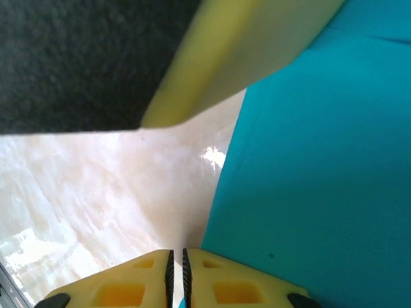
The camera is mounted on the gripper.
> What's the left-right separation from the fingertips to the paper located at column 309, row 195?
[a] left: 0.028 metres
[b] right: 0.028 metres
[b] right: 0.028 metres
